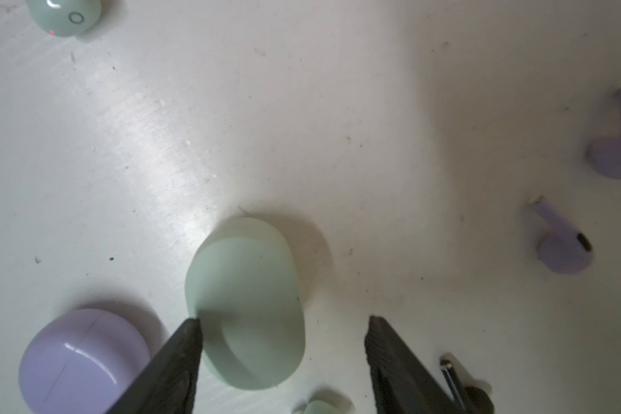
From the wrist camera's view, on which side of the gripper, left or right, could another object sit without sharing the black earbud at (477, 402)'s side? Left.
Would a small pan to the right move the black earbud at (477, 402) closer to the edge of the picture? No.
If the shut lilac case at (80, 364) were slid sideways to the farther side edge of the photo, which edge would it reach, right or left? Right.
